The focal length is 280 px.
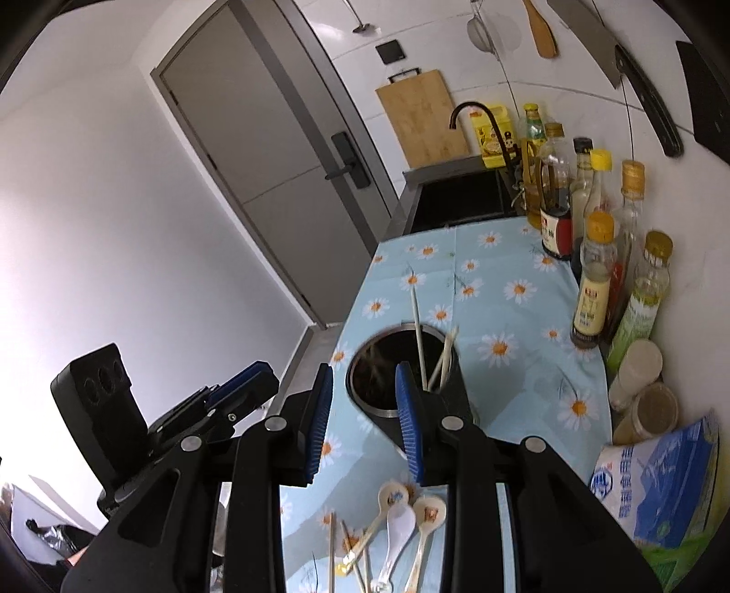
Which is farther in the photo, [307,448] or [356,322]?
[356,322]

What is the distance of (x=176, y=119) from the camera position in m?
1.059

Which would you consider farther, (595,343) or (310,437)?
(595,343)

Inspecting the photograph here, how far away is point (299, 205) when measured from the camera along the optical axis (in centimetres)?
137.5

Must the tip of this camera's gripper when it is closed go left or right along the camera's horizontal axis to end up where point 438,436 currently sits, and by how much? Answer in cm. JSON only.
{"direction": "right", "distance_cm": 2.2}

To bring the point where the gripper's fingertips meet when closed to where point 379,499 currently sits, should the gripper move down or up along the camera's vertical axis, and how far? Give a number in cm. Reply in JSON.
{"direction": "down", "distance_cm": 21.2}

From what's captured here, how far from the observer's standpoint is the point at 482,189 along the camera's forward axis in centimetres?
93.9

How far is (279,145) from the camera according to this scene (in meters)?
1.144

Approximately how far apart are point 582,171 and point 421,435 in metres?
0.437

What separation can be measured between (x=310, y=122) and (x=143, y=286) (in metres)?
1.085

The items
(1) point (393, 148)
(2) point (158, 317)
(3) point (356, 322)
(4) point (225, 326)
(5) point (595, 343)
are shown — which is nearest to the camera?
(5) point (595, 343)

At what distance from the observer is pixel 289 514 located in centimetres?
31.9

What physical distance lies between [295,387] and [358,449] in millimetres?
1522

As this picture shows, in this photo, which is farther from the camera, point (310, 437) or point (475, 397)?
point (475, 397)

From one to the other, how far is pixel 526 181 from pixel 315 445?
25.09 inches

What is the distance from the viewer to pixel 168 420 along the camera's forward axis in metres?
0.175

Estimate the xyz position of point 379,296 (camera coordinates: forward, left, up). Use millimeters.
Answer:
(611, -38, 14)

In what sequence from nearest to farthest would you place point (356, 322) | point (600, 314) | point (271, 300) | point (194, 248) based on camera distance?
point (600, 314)
point (356, 322)
point (194, 248)
point (271, 300)

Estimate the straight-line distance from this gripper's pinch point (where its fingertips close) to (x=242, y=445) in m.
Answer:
0.071

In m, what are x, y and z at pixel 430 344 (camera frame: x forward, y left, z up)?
(0.276, -0.070, -0.042)

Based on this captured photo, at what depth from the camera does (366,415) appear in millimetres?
234

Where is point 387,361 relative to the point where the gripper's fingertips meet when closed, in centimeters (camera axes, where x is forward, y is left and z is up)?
(17.0, -2.7, -2.6)

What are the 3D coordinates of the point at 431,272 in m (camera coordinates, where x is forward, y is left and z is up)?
(0.595, -0.152, 0.067)

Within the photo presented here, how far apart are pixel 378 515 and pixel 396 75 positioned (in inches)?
48.12

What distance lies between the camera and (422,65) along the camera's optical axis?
2.375 feet

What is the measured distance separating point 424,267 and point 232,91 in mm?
1254

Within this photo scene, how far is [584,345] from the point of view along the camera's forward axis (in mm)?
303
